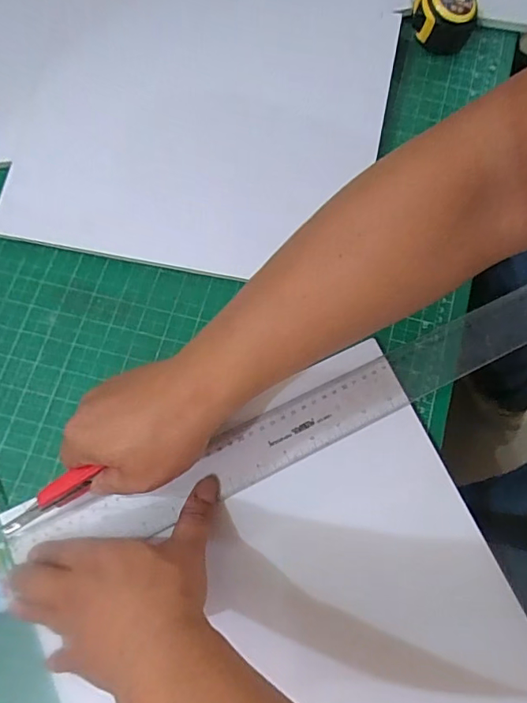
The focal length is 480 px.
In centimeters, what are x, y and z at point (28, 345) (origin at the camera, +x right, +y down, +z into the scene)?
(-20.5, -0.3, 47.2)

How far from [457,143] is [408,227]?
0.166ft

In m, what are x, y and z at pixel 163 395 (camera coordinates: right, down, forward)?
(-0.061, 0.030, 0.327)

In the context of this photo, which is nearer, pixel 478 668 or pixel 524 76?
pixel 524 76

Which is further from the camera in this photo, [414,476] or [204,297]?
[204,297]

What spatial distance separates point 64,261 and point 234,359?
261 mm

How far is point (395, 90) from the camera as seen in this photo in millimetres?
509

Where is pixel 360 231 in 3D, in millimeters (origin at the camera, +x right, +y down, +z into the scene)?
(59, -69, 273)

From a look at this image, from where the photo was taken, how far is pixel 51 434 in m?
0.446

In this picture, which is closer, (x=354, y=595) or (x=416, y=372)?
(x=354, y=595)

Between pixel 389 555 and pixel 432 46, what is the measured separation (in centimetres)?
52.4

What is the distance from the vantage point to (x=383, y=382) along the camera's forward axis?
411mm

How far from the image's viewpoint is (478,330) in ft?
1.362

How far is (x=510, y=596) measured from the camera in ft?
1.152

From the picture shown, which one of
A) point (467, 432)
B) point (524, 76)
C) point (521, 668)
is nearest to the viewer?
point (524, 76)

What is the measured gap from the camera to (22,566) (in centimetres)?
39.1

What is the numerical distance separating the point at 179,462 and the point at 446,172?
247mm

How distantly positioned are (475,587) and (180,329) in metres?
0.338

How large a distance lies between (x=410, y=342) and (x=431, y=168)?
0.195 metres

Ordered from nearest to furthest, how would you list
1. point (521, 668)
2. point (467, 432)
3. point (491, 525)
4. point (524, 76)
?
point (524, 76) < point (521, 668) < point (491, 525) < point (467, 432)

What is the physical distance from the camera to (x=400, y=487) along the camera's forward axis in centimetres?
38.3

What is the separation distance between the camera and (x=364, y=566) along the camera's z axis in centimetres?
37.1

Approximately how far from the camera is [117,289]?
478 millimetres
